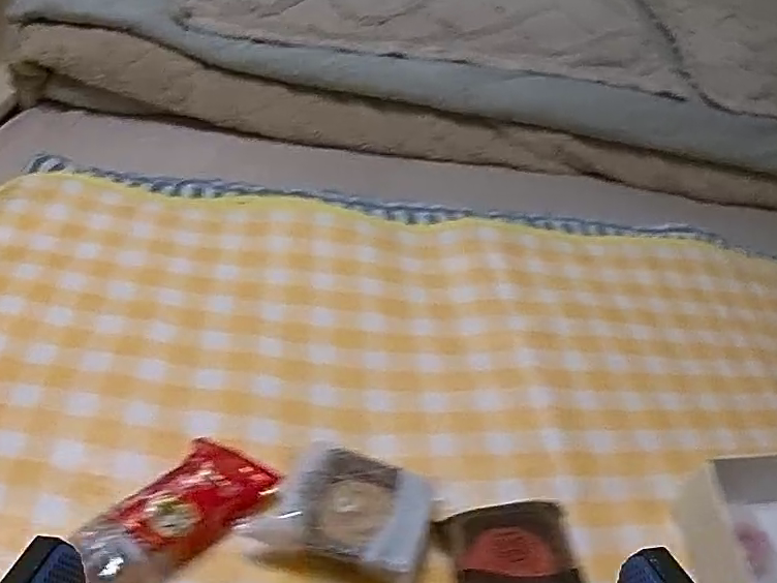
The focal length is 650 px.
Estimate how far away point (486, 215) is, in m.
0.663
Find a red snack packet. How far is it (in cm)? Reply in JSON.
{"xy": [154, 530], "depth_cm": 31.2}
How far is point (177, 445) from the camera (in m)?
0.391
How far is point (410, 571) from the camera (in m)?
0.320
